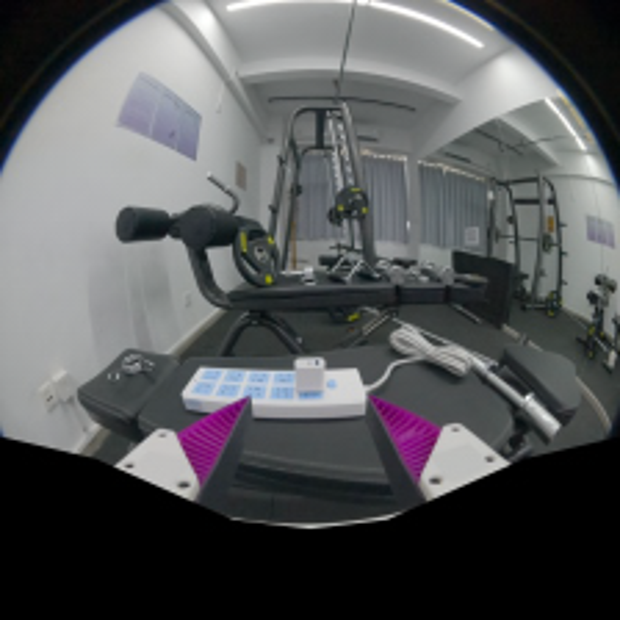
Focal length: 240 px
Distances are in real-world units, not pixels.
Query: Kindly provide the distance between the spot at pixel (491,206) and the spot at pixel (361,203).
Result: 379 cm
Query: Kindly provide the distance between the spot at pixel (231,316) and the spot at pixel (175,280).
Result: 88 cm
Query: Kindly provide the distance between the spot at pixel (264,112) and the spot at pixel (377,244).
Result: 331 cm
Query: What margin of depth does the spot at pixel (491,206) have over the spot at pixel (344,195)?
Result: 150 cm
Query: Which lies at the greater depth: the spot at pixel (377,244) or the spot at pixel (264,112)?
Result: the spot at pixel (377,244)
